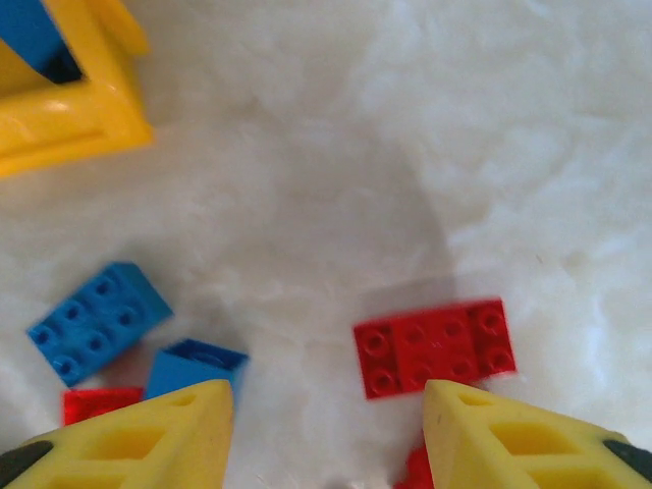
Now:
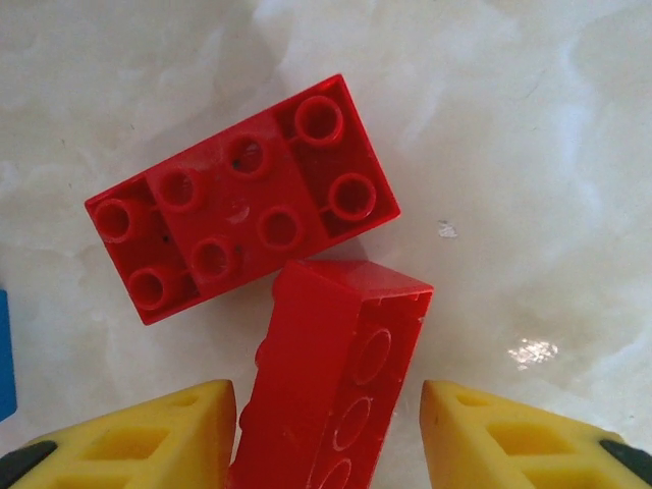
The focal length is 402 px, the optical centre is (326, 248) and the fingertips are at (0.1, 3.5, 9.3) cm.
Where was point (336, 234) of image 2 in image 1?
[485, 376]
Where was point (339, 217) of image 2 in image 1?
[491, 369]
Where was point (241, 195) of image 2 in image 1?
[445, 347]
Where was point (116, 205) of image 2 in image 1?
[376, 335]
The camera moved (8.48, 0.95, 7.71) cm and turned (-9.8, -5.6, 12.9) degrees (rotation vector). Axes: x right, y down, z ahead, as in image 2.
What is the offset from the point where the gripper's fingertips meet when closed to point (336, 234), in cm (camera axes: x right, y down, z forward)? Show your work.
Match in image 1: (485, 376)
Lens distortion: small
Corrected for the turn = (485, 376) rotated by (9.8, 5.6, -12.9) degrees = (544, 265)
Disparity in x = 544 - 336 = 208 px
Pixels from centre = 544 - 326 = 218 px
Depth = (focal length * move right - pixels from centre * move ahead) / disparity = (402 * 8.48 - 218 * 7.71) / 208 = (3408.96 - 1680.78) / 208 = 1728.18 / 208 = 8.3 cm
Right of the camera = (x - centre x) * depth / focal length = (336 - 326) * 8.3 / 402 = 0.2 cm
Down from the camera = (y - centre y) * depth / focal length = (234 - 248) * 8.3 / 402 = -0.3 cm
Offset = (right, down, depth) - fingertips = (0.2, -0.3, 8.3) - (0.1, 3.5, 9.3) = (0.1, -3.8, -1.0) cm
Would the fingertips close on that exact spot? no
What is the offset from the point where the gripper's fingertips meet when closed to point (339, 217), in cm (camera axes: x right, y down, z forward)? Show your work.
Match in image 1: (491, 369)
Lens distortion: small
Corrected for the turn = (491, 369) rotated by (9.8, 5.6, -12.9) degrees = (549, 257)
Disparity in x = 549 - 339 = 210 px
Pixels from centre = 549 - 326 = 223 px
Depth = (focal length * move right - pixels from centre * move ahead) / disparity = (402 * 8.48 - 223 * 7.71) / 210 = (3408.96 - 1719.33) / 210 = 1689.63 / 210 = 8.0 cm
Right of the camera = (x - centre x) * depth / focal length = (339 - 326) * 8.0 / 402 = 0.3 cm
Down from the camera = (y - centre y) * depth / focal length = (217 - 248) * 8.0 / 402 = -0.6 cm
Offset = (right, down, depth) - fingertips = (0.3, -0.6, 8.0) - (0.1, 3.5, 9.3) = (0.2, -4.1, -1.3) cm
Would the fingertips close on that exact spot? no
